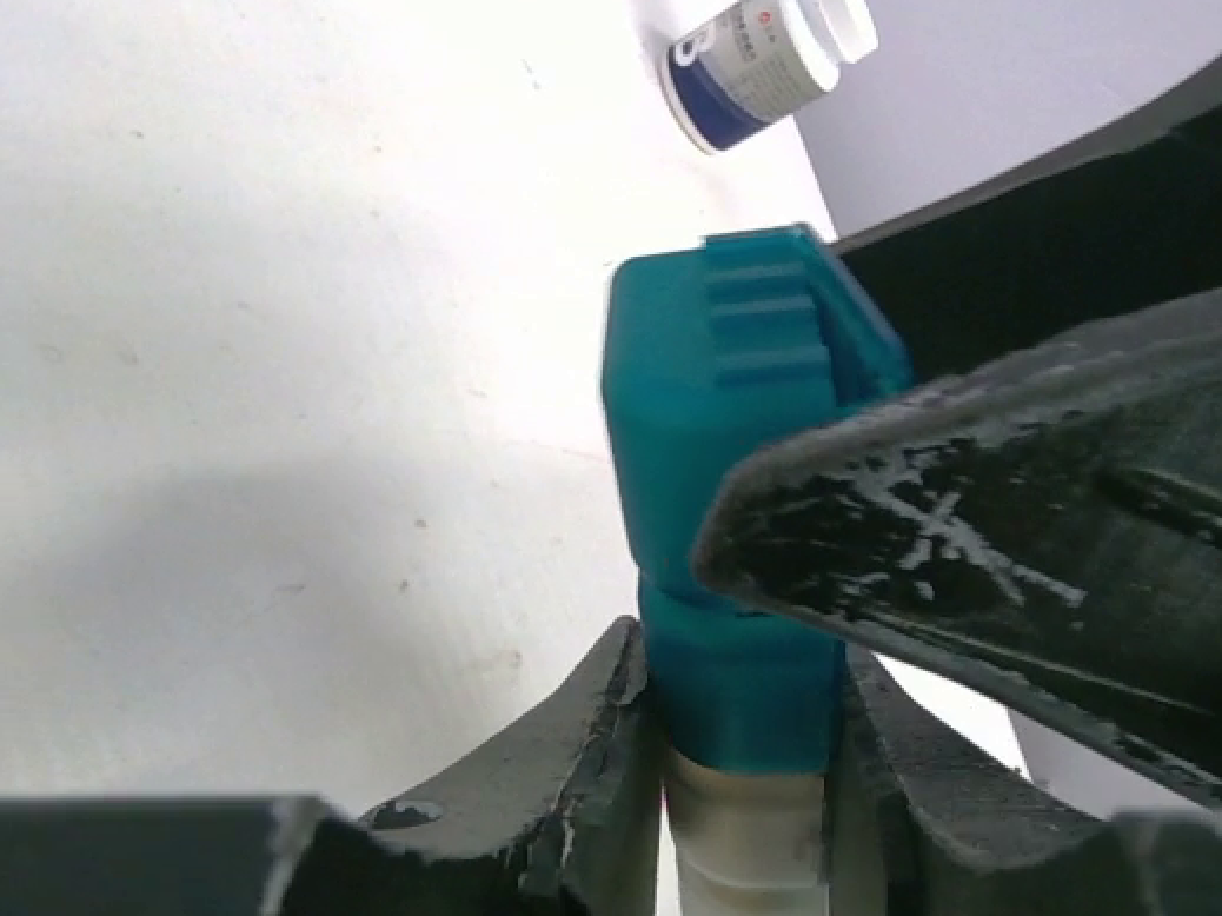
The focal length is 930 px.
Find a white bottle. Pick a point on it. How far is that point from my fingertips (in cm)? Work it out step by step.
Where the fingertips would meet: pixel (745, 641), depth ≈ 14.9 cm
White bottle: pixel (773, 55), depth ≈ 38.2 cm
Forward = object depth − fingertip depth = 38.2 − 14.9 = 23.3 cm
Right of the fingertips ≈ 1.2 cm
Down from the fingertips ≈ -21.6 cm
Distance = √(forward² + right² + down²) = √(23.3² + 1.2² + (-21.6)²) = 31.8 cm
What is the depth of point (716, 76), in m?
0.393
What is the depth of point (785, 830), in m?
0.124
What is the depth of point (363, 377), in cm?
20.8
